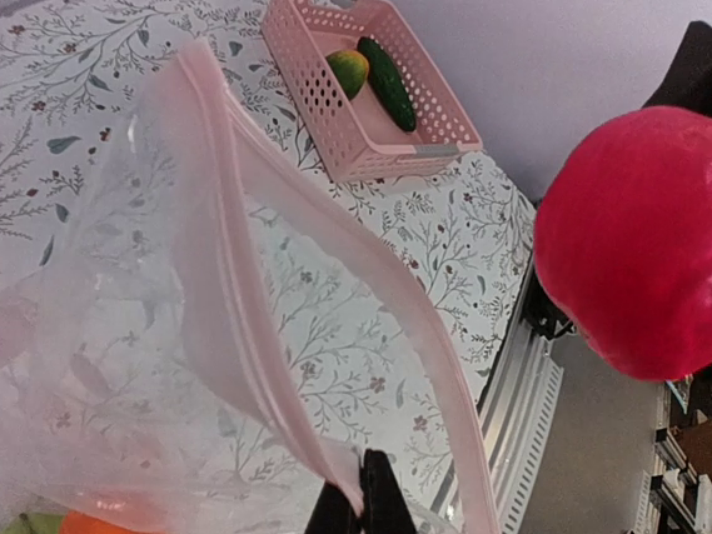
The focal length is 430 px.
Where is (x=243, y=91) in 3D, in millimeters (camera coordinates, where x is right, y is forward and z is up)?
(-131, 453, 201)

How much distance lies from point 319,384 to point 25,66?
1.423 ft

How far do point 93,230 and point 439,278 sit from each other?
37.4 cm

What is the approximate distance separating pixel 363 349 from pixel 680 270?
35.1 cm

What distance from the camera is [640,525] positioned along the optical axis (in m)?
0.55

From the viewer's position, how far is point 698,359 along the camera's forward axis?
7.1 centimetres

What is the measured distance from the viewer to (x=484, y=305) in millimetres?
528

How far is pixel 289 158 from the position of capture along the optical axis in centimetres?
44.9

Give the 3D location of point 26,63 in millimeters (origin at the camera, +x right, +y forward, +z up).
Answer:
(-338, 311, 204)

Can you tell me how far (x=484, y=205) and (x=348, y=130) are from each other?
0.938 feet

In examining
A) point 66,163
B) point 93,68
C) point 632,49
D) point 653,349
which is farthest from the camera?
point 632,49

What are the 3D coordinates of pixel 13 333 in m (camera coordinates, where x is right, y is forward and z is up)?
(-0.255, 0.245, -0.052)

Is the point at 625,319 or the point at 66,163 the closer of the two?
the point at 625,319

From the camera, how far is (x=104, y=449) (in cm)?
24.9

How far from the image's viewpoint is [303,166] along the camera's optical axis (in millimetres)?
455

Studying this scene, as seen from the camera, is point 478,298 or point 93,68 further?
point 478,298

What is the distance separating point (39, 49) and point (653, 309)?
1.725ft

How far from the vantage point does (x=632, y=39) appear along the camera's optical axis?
0.51m

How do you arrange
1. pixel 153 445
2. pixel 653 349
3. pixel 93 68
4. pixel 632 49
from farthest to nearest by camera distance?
pixel 632 49 > pixel 93 68 > pixel 153 445 > pixel 653 349

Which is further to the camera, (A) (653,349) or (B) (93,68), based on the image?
(B) (93,68)

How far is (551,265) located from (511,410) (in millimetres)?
446

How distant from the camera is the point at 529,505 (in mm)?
437

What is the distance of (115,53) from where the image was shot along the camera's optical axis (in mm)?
376
